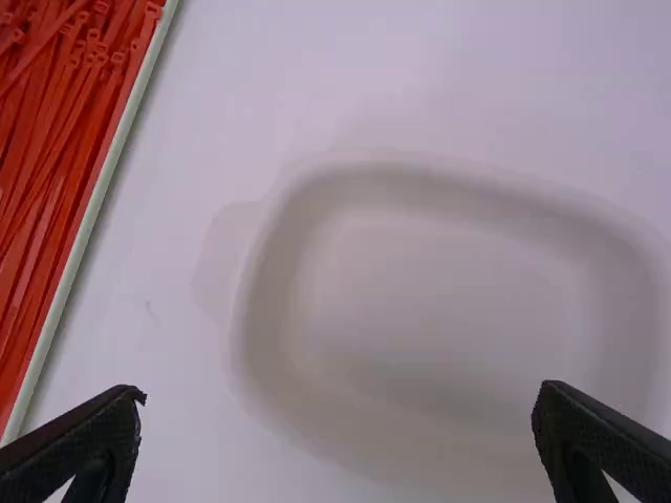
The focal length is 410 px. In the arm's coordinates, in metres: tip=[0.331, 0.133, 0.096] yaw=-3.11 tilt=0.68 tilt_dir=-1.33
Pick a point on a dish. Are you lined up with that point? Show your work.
Dish: at (440, 304)
Spot straight below the gripper: (380, 370)
Error right in the picture ≈ 0.033 m
Error up in the picture ≈ 0.035 m
Picture right, in the arm's axes = (cos(yaw), sin(yaw)) = (cos(-3.11), sin(-3.11)) = (-1.000, -0.032)
Picture up, in the arm's axes = (-sin(yaw), cos(yaw)) = (0.032, -1.000)
Move = error right × picture right + error up × picture up = 0.033 × (-1.000, -0.032) + 0.035 × (0.032, -1.000) = (-0.032, -0.036) m
New position = tip + move = (0.331, 0.133) + (-0.032, -0.036) = (0.299, 0.097) m
Distance to move = √((-0.032)² + (-0.036)²) = 0.048 m
Lined up (within 0.02 m)? 0.048 ≥ 0.02, so no
